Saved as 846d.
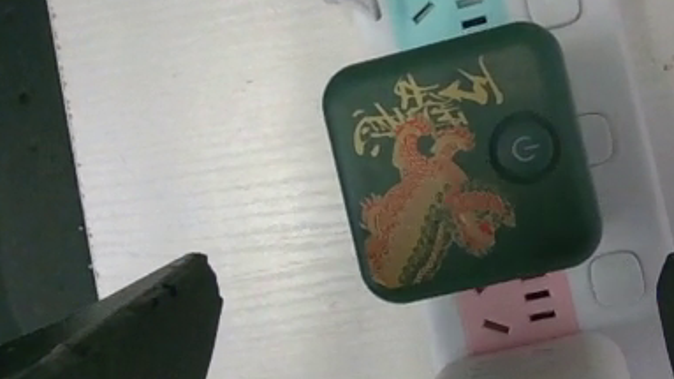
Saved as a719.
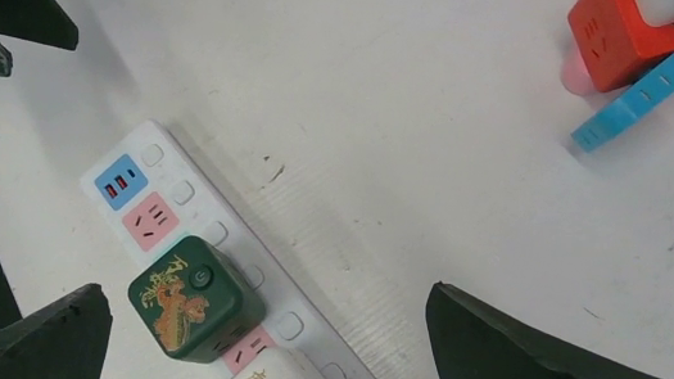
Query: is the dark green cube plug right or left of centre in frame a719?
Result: left
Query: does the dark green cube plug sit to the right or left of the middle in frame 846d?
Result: right
